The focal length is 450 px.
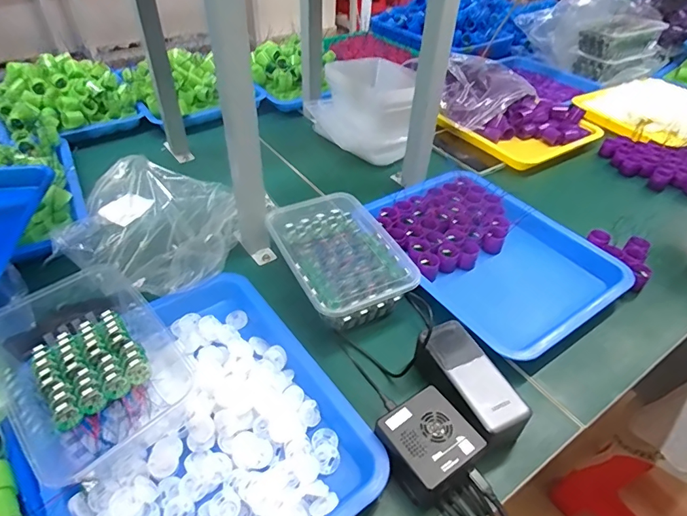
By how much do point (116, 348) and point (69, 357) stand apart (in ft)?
0.149

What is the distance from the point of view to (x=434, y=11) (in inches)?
23.68

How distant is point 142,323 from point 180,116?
479 mm

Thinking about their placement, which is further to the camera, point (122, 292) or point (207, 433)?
point (122, 292)

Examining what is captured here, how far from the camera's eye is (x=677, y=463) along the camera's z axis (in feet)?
2.384

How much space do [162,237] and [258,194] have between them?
17.3cm

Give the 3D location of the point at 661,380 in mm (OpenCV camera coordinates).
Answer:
(563, 216, 794)

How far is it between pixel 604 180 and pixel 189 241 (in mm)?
746

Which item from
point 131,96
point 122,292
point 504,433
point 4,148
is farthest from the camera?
point 131,96

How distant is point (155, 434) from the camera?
1.402ft

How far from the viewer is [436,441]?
410mm

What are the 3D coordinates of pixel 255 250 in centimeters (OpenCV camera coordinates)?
(-12.9, -1.1, 65.4)

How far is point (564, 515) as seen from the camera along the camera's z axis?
1.077 metres

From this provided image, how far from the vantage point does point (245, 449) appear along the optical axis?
1.414 feet

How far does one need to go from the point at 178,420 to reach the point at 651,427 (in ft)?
2.558

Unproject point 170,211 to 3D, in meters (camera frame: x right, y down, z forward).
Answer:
(-0.265, -0.071, 0.686)

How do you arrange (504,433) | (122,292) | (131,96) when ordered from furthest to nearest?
(131,96)
(122,292)
(504,433)

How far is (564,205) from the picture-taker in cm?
78.9

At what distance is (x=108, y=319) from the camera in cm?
50.6

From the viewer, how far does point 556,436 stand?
1.524 feet

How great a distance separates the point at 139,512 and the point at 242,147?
1.309 ft

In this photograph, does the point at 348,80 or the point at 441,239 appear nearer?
the point at 441,239

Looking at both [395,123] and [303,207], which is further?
[395,123]
